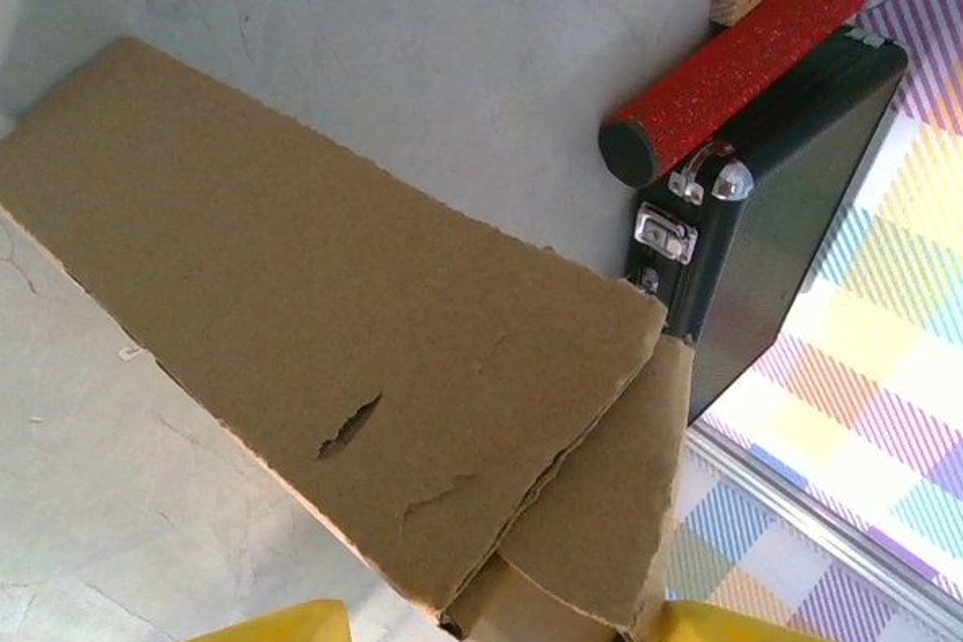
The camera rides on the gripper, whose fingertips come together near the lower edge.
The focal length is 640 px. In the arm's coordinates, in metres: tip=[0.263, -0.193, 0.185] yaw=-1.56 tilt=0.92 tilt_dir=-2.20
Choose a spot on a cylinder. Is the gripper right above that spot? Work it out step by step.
Cylinder: pixel (722, 72)
Spot straight below the gripper: (19, 167)
Gap right in the picture ≈ 0.293 m
Gap up in the picture ≈ -0.072 m (measured in the arm's xy plane; from this camera angle, the point appears above the landing spot)
Picture right, in the arm's axes = (cos(yaw), sin(yaw)) = (cos(-1.56), sin(-1.56)) = (0.011, -1.000)
Picture up, in the arm's axes = (-sin(yaw), cos(yaw)) = (1.000, 0.011)
Move = gap right × picture right + gap up × picture up = 0.293 × (0.011, -1.000) + (-0.072) × (1.000, 0.011) = (-0.069, -0.294) m
Target = tip + move = (0.263, -0.193) + (-0.069, -0.294) = (0.194, -0.487) m
Length of the move = √((-0.069)² + (-0.294)²) = 0.302 m
Lined up (within 0.02 m)? 0.302 ≥ 0.02, so no
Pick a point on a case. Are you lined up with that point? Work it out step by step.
Case: pixel (786, 196)
Spot straight below the gripper: (19, 167)
Gap right in the picture ≈ 0.337 m
Gap up in the picture ≈ -0.151 m
Picture right, in the arm's axes = (cos(yaw), sin(yaw)) = (cos(-1.56), sin(-1.56)) = (0.011, -1.000)
Picture up, in the arm's axes = (-sin(yaw), cos(yaw)) = (1.000, 0.011)
Move = gap right × picture right + gap up × picture up = 0.337 × (0.011, -1.000) + (-0.151) × (1.000, 0.011) = (-0.147, -0.339) m
Target = tip + move = (0.263, -0.193) + (-0.147, -0.339) = (0.116, -0.532) m
Length of the move = √((-0.147)² + (-0.339)²) = 0.369 m
Lined up (within 0.02 m)? 0.369 ≥ 0.02, so no
